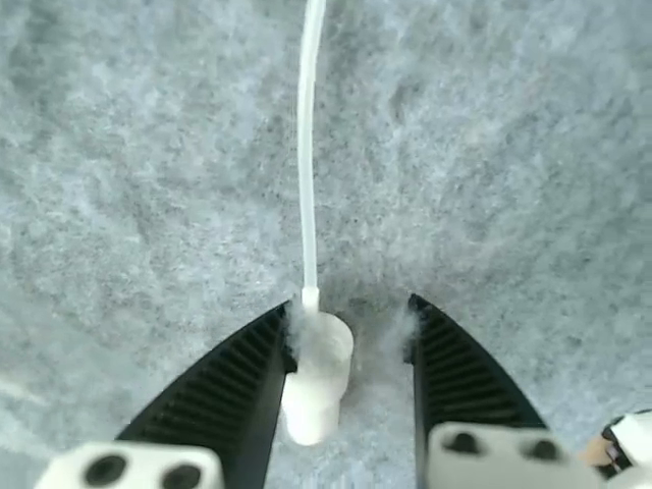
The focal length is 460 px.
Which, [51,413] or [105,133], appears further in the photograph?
[51,413]

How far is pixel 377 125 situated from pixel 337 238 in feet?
0.101

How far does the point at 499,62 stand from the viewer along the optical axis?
0.330 ft

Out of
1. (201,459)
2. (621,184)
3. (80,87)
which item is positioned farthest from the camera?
(621,184)

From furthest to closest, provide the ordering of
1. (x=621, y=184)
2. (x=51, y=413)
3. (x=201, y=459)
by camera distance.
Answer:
(x=51, y=413), (x=621, y=184), (x=201, y=459)

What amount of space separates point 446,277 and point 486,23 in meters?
0.064

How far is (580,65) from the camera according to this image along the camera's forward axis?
0.103m

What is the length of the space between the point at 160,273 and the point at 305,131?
0.177ft

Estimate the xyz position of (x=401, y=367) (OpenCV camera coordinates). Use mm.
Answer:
(24, 39, 146)

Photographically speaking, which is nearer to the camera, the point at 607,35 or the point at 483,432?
the point at 483,432

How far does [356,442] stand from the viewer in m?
0.163

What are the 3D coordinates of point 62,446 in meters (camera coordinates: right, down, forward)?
(-0.088, 0.067, 0.153)

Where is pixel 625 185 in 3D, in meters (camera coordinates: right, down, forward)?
(0.078, -0.015, 0.120)

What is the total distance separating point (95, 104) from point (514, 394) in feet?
0.345

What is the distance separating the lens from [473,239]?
4.88 inches

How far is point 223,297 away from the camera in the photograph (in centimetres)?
12.7

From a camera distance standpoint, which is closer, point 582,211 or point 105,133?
point 105,133

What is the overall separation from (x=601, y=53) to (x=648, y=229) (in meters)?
0.054

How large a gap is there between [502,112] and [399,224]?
0.117 feet

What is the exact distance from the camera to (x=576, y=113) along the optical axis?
0.108 metres

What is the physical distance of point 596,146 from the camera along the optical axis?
4.46 inches

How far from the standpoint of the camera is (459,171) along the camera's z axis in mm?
113

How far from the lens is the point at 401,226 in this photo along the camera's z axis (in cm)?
12.0
